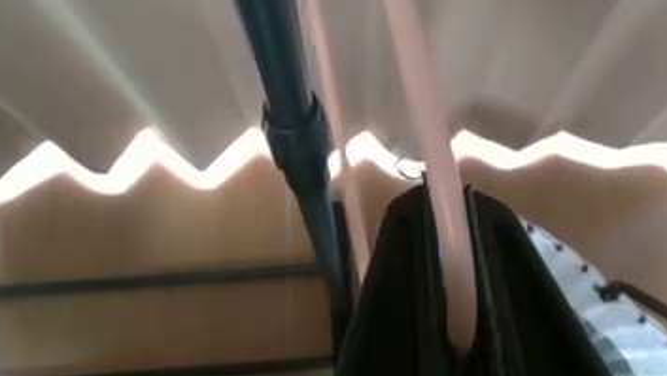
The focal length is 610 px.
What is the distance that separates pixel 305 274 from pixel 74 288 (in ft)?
1.15

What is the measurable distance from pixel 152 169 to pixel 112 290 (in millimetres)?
198

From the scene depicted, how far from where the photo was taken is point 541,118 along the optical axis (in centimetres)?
94.9

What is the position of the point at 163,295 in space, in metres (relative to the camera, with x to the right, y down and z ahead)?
(-0.260, 0.169, 0.969)

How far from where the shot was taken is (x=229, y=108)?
0.87m

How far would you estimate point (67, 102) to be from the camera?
780 millimetres

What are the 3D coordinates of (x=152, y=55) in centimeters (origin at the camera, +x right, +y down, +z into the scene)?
(-19.3, -14.1, 69.6)

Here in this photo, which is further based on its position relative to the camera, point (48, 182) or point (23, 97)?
point (48, 182)

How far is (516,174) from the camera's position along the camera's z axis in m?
1.03

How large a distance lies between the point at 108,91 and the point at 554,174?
27.72 inches

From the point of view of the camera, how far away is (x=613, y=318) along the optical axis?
1.911 feet

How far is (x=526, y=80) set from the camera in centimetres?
84.0

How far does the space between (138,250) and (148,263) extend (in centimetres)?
2.5

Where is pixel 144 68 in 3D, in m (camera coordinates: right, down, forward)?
(-0.210, -0.133, 0.728)

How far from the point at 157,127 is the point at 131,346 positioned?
1.113 feet

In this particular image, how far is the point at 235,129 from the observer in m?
0.93

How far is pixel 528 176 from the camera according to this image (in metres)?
1.03

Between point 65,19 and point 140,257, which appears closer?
point 65,19

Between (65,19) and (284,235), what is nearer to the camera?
(65,19)

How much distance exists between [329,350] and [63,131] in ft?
1.60

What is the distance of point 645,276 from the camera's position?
992 millimetres
